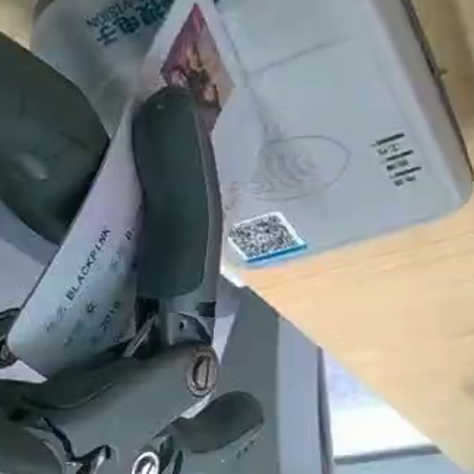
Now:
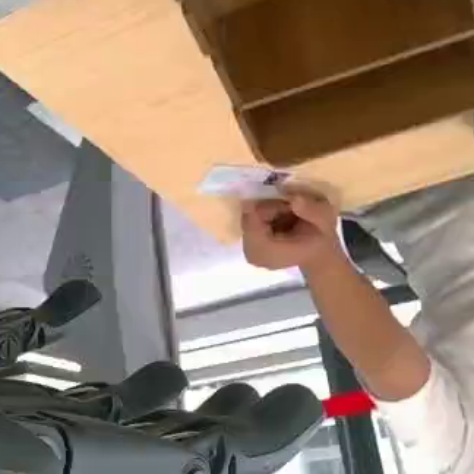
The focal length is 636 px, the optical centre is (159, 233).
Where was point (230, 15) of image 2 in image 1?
out of view
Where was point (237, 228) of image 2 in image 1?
out of view
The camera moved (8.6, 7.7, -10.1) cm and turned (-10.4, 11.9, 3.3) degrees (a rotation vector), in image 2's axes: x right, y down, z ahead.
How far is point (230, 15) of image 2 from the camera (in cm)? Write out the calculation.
In image 1: out of view, so can't triangulate
Depth ≈ 27.8 cm
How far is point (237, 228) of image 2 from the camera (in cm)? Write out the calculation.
In image 1: out of view, so can't triangulate
Depth ≈ 70.2 cm
